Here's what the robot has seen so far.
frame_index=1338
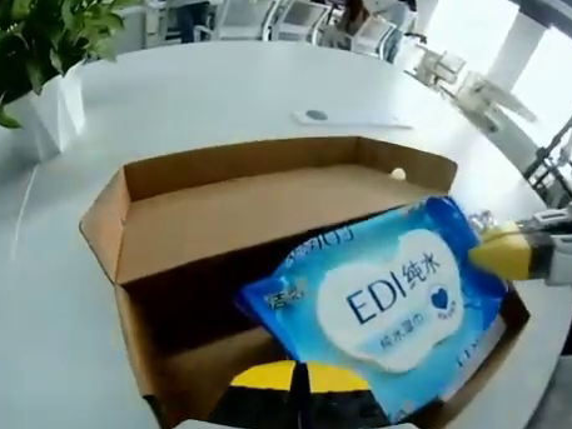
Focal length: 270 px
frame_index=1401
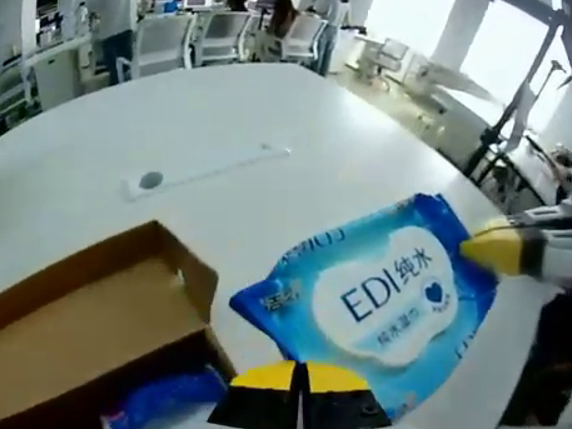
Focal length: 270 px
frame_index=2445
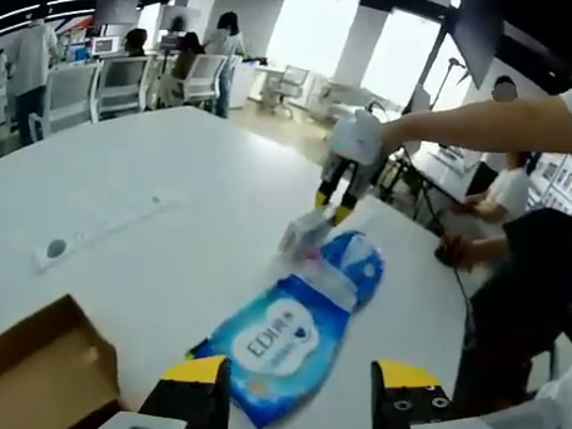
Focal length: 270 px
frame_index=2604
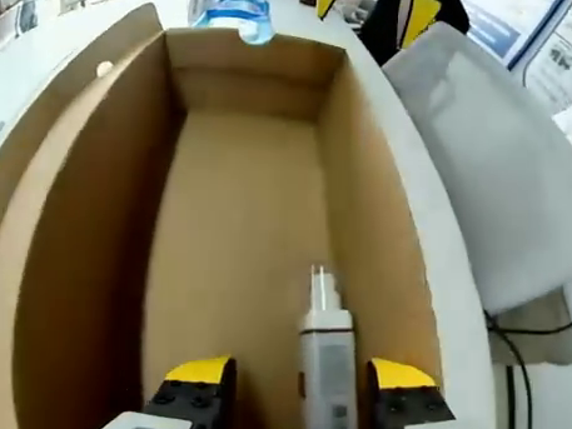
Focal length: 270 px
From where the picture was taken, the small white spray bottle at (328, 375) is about 11.6 cm away.
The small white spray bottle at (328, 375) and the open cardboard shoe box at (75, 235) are 14.2 cm apart.
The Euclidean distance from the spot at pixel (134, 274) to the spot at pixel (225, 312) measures 6.5 cm.
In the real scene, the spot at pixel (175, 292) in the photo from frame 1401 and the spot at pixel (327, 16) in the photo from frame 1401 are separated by 330.4 cm, point to point.
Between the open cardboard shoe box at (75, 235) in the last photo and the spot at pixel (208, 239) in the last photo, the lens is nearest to the open cardboard shoe box at (75, 235) in the last photo.
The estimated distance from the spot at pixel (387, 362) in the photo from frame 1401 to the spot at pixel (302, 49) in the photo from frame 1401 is 307.4 cm.
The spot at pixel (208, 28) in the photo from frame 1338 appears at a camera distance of 162.4 cm.
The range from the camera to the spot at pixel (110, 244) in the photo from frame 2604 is 12.9 cm.
